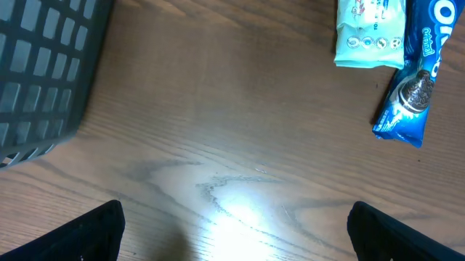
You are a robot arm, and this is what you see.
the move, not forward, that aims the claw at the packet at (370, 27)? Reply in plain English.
For the TCP to aim directly at the packet at (370, 27), the required in-plane correction is 6 inches to the right and 2 inches up.
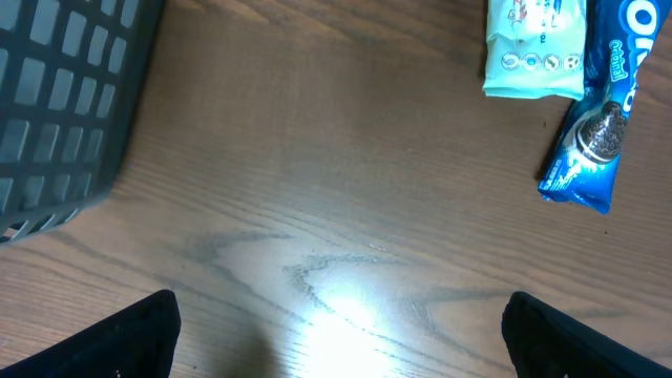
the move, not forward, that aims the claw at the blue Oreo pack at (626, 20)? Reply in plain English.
For the TCP to aim directly at the blue Oreo pack at (626, 20), the required in-plane correction is 8 inches to the right and 3 inches up.
